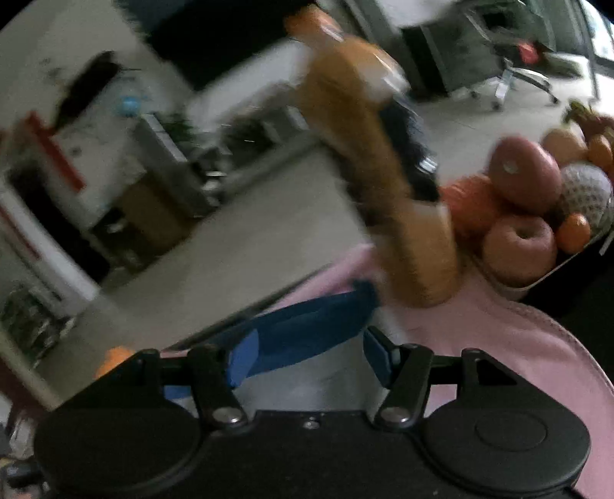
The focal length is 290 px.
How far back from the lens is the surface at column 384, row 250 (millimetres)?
236 millimetres
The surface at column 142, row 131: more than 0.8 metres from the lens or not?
yep
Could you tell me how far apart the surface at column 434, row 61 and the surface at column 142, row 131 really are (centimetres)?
207.7 centimetres
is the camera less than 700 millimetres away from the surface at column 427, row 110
nope
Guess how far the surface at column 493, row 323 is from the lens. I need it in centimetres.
21.9 centimetres
